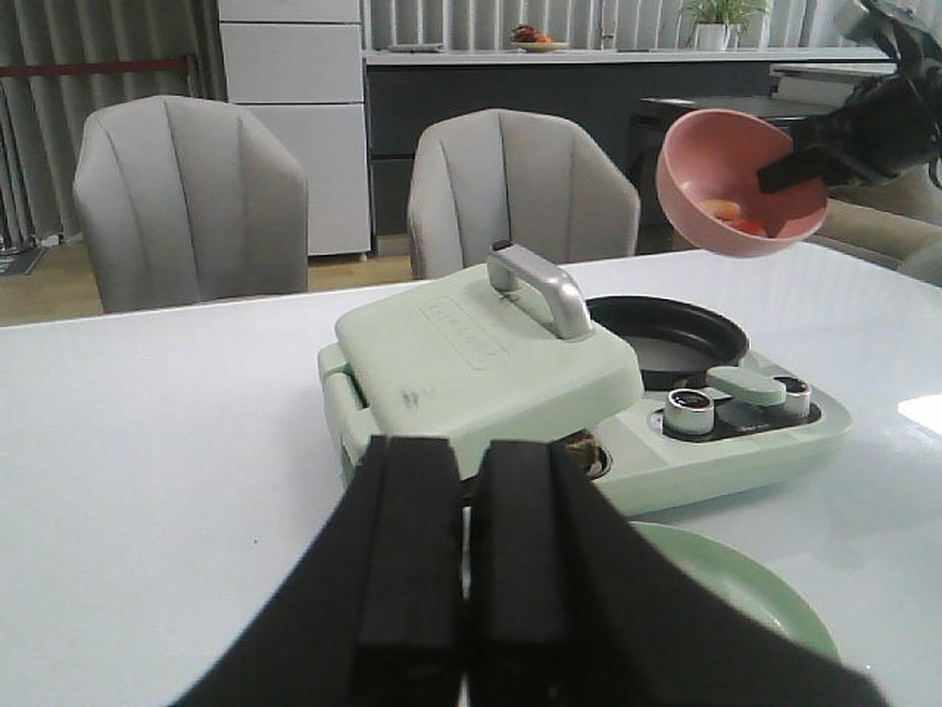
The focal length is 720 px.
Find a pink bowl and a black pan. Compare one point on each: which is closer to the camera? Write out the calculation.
Pink bowl: pixel (714, 150), depth ≈ 59.9 cm
Black pan: pixel (682, 339), depth ≈ 66.9 cm
Depths: 59.9 < 66.9
Closer: pink bowl
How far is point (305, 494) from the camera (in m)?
0.538
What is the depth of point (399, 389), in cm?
47.4
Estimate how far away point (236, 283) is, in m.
1.757
